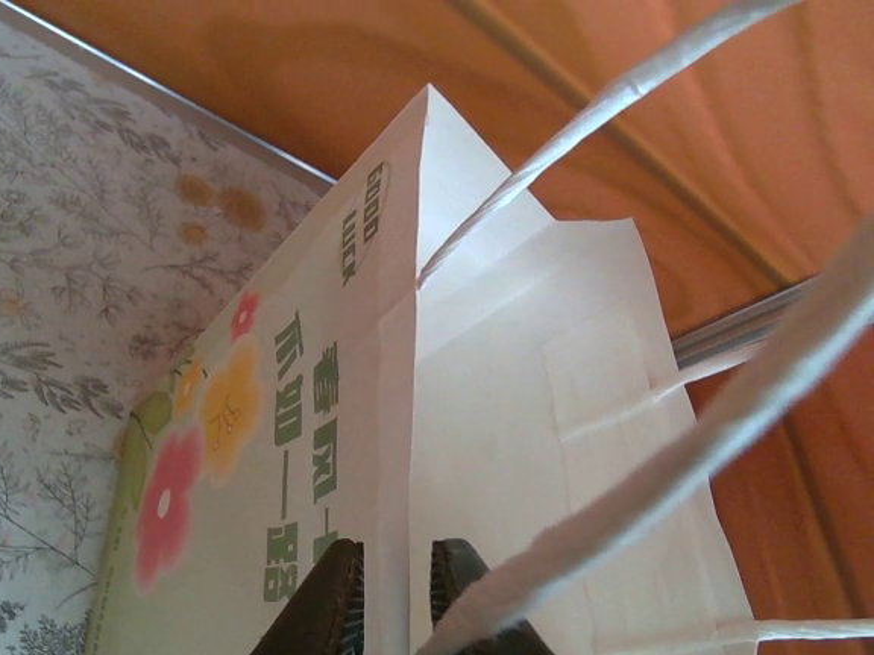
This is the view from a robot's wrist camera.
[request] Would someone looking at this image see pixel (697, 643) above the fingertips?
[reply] No.
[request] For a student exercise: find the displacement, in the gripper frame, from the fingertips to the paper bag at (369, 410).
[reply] Travel 0.6 cm left, 0.6 cm up and 4.0 cm forward.
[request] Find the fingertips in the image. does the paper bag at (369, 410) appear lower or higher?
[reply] In the image, the paper bag at (369, 410) appears higher than the fingertips.
